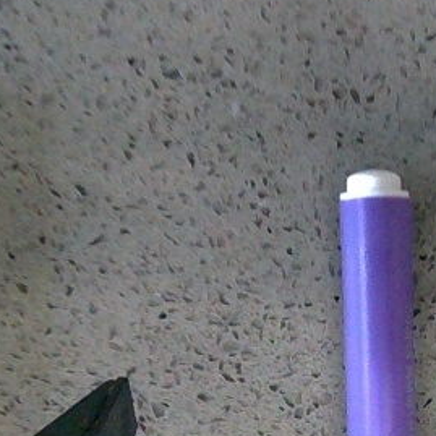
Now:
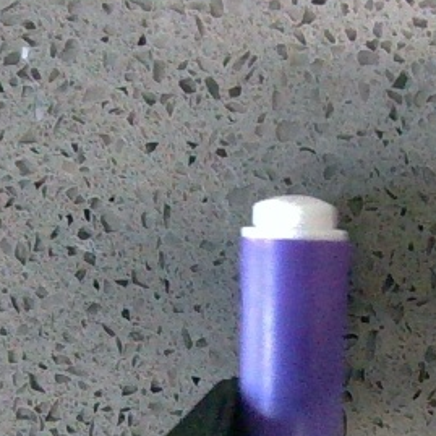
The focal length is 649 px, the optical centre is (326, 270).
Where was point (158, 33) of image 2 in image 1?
[318, 57]
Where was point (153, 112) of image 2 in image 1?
[313, 111]
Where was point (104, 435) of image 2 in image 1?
[270, 335]
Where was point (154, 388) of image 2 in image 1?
[307, 302]
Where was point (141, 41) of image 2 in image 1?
[307, 63]
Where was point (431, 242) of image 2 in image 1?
out of view
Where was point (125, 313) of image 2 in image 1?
[289, 250]
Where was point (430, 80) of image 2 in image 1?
out of view
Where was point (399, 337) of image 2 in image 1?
out of view
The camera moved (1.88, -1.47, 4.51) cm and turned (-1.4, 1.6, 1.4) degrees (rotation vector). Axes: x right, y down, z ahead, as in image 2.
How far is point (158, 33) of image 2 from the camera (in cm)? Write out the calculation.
Same point in image 1: (318, 57)
Lens distortion: small
Corrected for the turn = (318, 57) rotated by (1.4, -1.6, -1.4) degrees = (294, 40)
Disparity in x = 294 - 158 = 136 px
Pixels from centre = 294 - 326 = -32 px
Depth = (focal length * move right - pixels from centre * move ahead) / disparity = (649 * 1.88 - (-32) * 4.51) / 136 = (1220.12 - (-144.32)) / 136 = 1364.44 / 136 = 10.0 cm
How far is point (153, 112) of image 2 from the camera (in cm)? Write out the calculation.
Same point in image 1: (313, 111)
Lens distortion: small
Corrected for the turn = (313, 111) rotated by (1.4, -1.6, -1.4) degrees = (291, 95)
Disparity in x = 291 - 153 = 138 px
Pixels from centre = 291 - 326 = -35 px
Depth = (focal length * move right - pixels from centre * move ahead) / disparity = (649 * 1.88 - (-35) * 4.51) / 138 = (1220.12 - (-157.85)) / 138 = 1377.97 / 138 = 10.0 cm
